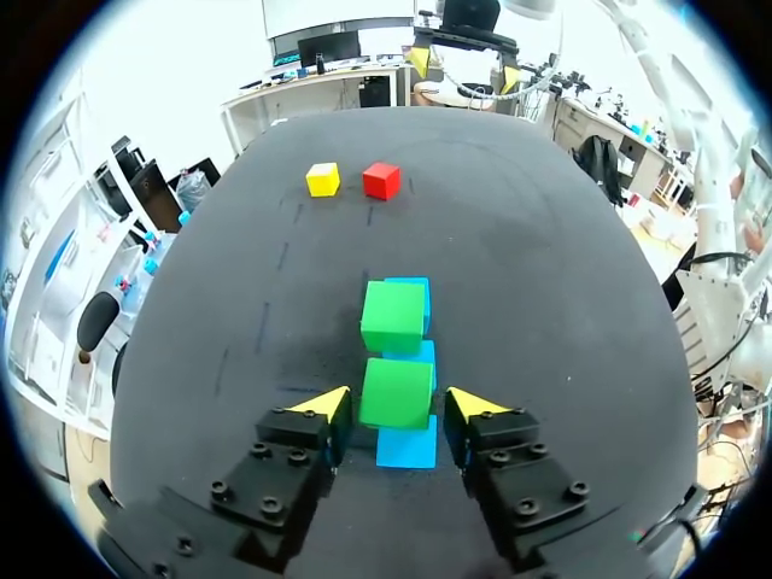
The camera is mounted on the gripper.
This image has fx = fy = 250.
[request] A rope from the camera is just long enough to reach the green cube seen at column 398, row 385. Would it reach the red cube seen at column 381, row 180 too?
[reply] no
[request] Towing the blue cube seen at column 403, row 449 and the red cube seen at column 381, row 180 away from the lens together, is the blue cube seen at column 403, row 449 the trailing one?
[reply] yes
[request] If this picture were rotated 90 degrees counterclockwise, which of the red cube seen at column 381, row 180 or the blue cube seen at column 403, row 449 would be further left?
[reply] the red cube
